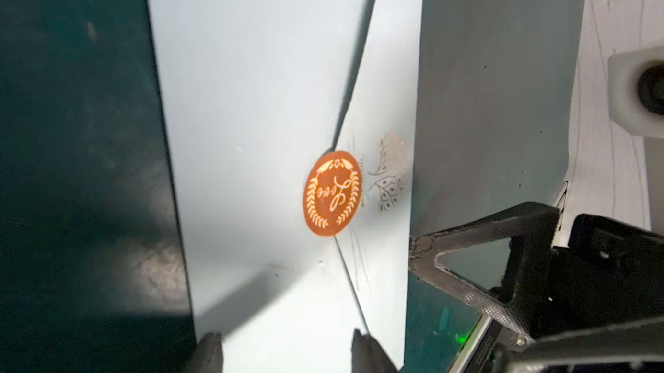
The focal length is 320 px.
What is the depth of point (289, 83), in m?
0.095
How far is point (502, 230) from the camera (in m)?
0.163
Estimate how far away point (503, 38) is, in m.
0.202
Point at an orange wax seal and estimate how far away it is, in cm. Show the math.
Pixel: (334, 181)
Edge pixels: (320, 235), (344, 151)
Apparent size = √((344 − 320)² + (235 − 151)²) = 87 px
Physical size ≈ 3.0 cm
Depth = focal length × physical size / apparent size = 320 × 3.0 / 87 = 11.0 cm
